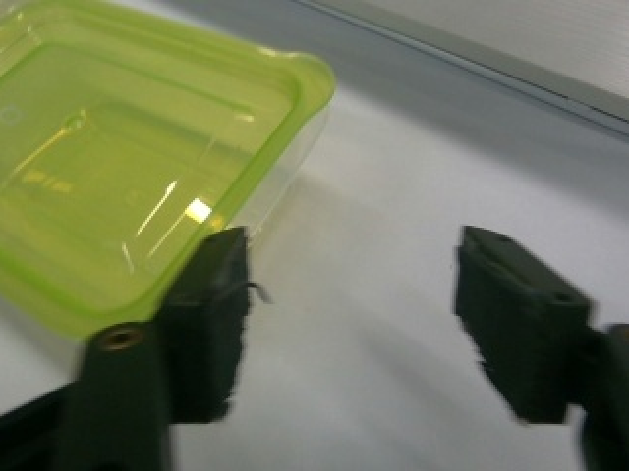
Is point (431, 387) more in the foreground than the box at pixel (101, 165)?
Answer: Yes.
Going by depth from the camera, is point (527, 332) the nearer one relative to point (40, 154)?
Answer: Yes.
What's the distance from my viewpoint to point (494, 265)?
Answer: 82 mm.
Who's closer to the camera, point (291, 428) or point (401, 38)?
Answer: Point (291, 428).
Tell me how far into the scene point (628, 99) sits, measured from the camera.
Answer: 165 mm.
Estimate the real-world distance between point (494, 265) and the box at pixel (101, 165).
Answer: 168 mm.
